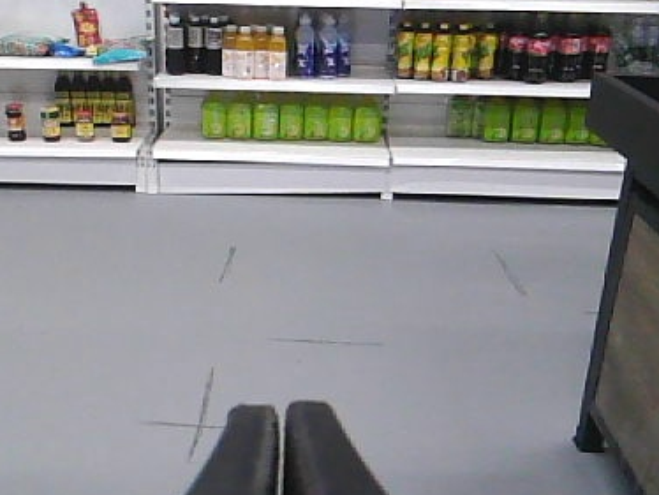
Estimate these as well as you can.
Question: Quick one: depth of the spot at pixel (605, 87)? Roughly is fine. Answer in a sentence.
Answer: From where the picture was taken, the spot at pixel (605, 87) is about 152 cm away.

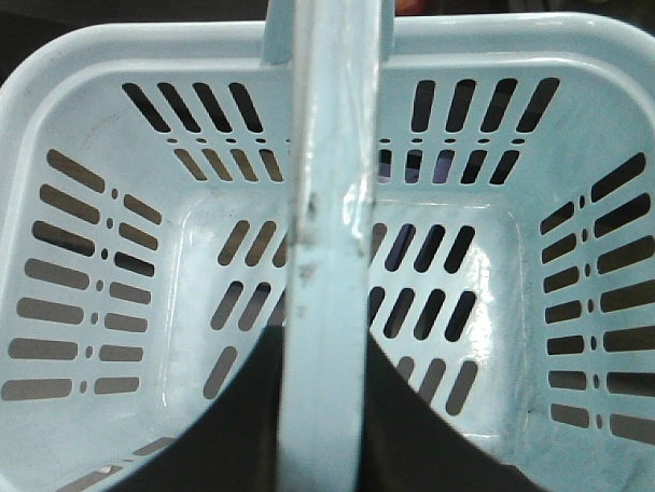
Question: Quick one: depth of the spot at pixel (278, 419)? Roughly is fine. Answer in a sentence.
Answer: From where the picture was taken, the spot at pixel (278, 419) is about 8 cm away.

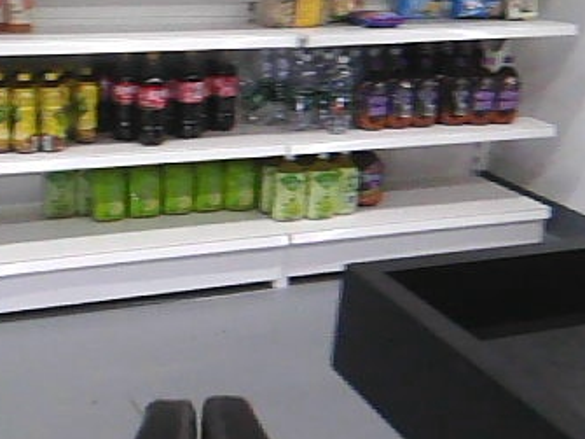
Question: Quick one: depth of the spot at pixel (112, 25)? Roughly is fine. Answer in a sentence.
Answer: From where the picture was taken, the spot at pixel (112, 25) is about 242 cm away.

